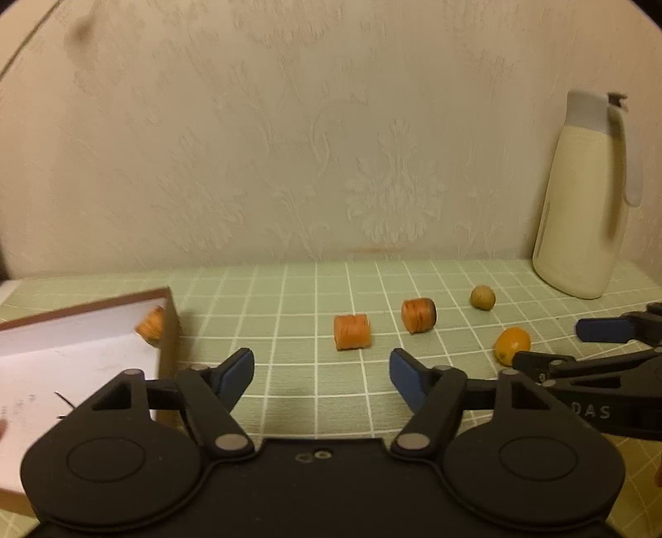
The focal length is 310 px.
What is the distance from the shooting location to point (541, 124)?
0.328 metres

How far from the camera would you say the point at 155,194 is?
1.219 ft

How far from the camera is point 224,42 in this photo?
280 millimetres

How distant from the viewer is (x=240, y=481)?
0.160ft

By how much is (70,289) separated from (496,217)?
0.654 m

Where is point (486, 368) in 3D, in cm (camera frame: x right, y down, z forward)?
(13.9, 7.6, 23.2)

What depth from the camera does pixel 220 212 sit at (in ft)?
1.285

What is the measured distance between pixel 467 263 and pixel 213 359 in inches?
13.38

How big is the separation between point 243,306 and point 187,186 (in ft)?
0.617

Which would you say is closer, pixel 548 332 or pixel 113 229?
pixel 548 332

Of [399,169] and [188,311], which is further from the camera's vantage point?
[399,169]

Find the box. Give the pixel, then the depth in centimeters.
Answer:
[83, 352], 24.3 centimeters

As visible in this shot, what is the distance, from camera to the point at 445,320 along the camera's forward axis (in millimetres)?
293

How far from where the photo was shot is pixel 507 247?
42.6 centimetres

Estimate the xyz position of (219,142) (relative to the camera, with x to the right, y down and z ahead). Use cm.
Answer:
(-13.4, -17.5, 34.5)

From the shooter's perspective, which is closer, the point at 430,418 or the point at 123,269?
the point at 430,418

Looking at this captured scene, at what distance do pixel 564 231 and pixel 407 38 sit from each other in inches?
12.31

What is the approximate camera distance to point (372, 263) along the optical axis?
397 millimetres
